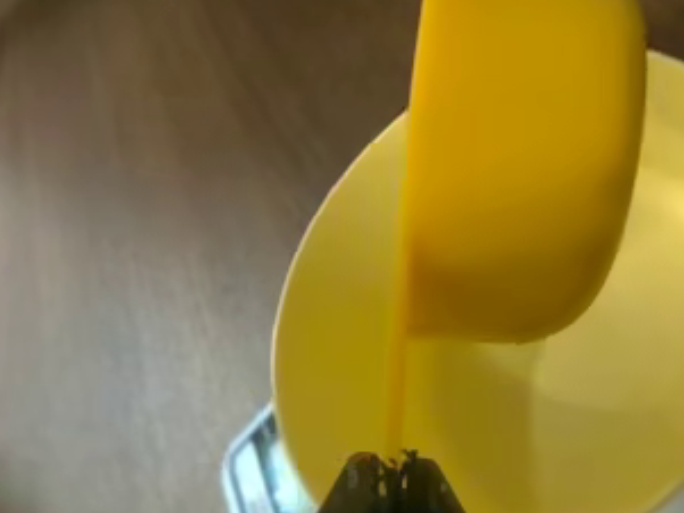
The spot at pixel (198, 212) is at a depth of 402 mm.
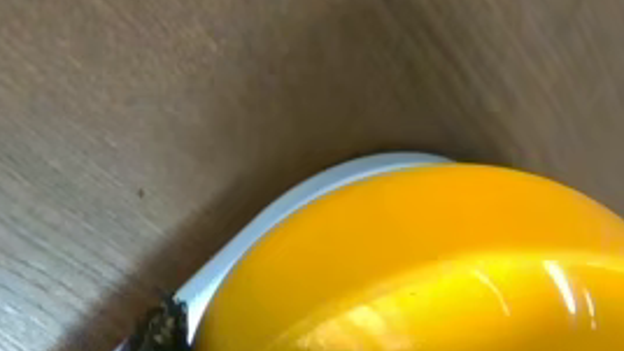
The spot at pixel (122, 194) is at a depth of 267 mm.
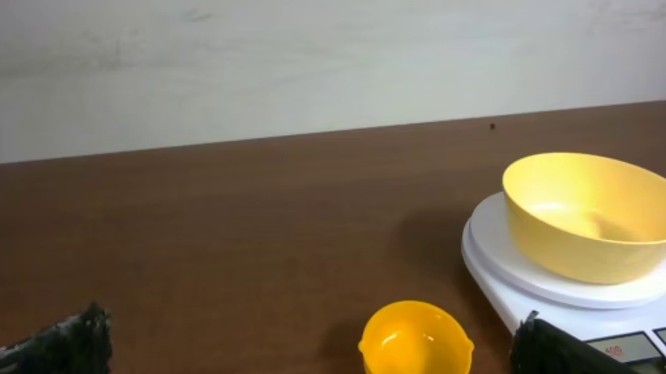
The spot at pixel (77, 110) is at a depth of 558 mm.
